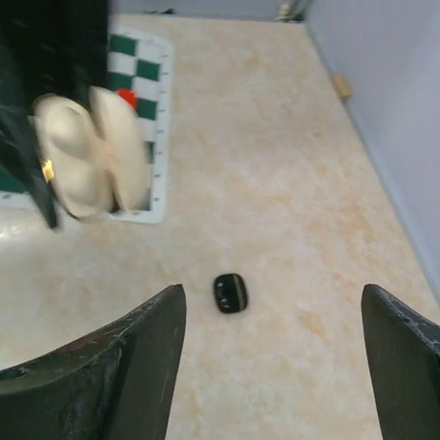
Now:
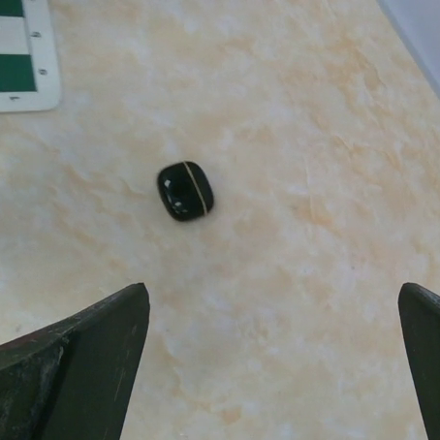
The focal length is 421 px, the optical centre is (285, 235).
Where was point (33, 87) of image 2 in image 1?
[148, 208]
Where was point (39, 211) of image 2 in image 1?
[135, 289]
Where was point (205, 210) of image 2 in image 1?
[241, 309]
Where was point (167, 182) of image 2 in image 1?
[219, 284]
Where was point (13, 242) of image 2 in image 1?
[115, 306]
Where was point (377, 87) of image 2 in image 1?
[371, 242]
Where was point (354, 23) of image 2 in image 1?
[361, 195]
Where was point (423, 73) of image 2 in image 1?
[406, 236]
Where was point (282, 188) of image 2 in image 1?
[294, 302]
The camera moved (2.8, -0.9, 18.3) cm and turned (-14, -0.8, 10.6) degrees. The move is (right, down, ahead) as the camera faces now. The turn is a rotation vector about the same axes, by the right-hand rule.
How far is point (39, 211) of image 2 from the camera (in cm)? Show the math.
In image 1: (135, 289)
Lens distortion: small
Corrected for the turn = (135, 289) rotated by (14, 0.8, -10.6) degrees = (146, 212)
Disparity in x = 146 - 39 = 107 px
Pixels from centre = 146 - 285 = -139 px
Depth = (focal length * move right - pixels from centre * move ahead) / disparity = (421 * 2.8 - (-139) * 18.3) / 107 = (1178.8 - (-2543.7)) / 107 = 3722.5 / 107 = 34.8 cm
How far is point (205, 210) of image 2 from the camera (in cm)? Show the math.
In image 1: (241, 309)
Lens distortion: small
Corrected for the turn = (241, 309) rotated by (14, 0.8, -10.6) degrees = (252, 212)
Disparity in x = 252 - 205 = 47 px
Pixels from centre = 252 - 285 = -33 px
Depth = (focal length * move right - pixels from centre * move ahead) / disparity = (421 * 2.8 - (-33) * 18.3) / 47 = (1178.8 - (-603.9)) / 47 = 1782.7 / 47 = 37.9 cm
